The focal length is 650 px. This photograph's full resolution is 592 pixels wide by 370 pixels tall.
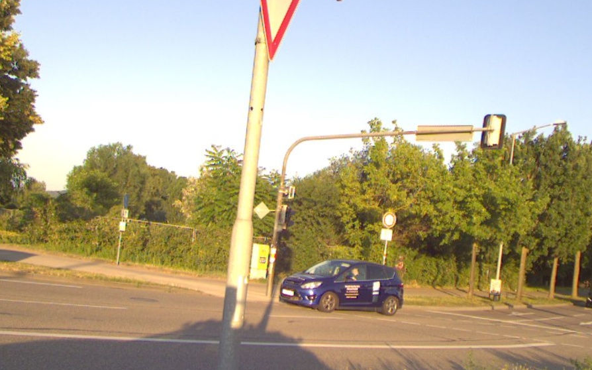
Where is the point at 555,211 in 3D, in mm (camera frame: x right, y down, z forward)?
(15665, 1606, 40552)

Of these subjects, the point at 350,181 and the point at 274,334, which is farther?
the point at 350,181

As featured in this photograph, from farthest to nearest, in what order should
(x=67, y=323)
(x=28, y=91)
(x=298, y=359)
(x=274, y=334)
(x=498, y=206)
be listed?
(x=498, y=206) > (x=28, y=91) > (x=274, y=334) > (x=67, y=323) > (x=298, y=359)

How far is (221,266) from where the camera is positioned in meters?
29.8

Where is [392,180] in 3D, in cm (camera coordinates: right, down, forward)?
(494, -18, 3414)

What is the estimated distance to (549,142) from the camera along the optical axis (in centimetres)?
4067

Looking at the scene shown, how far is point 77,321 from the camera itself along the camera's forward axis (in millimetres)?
10683

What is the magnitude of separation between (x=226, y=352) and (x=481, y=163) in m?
28.1

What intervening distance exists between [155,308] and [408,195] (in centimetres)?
2535

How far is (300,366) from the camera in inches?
347

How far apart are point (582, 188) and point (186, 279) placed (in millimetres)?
28078

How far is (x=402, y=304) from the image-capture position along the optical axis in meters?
20.9

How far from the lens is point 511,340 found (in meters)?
16.8

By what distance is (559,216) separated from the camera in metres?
41.0

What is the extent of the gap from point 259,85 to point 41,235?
32327 mm

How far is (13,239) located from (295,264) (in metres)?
14.0

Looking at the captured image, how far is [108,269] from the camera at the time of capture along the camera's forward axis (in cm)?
2374

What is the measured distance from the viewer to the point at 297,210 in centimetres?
3235

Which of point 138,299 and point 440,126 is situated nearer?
point 138,299

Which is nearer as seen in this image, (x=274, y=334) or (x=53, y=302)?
(x=274, y=334)

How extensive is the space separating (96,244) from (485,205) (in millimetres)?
19808

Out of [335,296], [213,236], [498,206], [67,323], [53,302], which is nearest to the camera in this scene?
[67,323]

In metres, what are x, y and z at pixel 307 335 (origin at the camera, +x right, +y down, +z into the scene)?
(0.23, 2.87, 12.72)
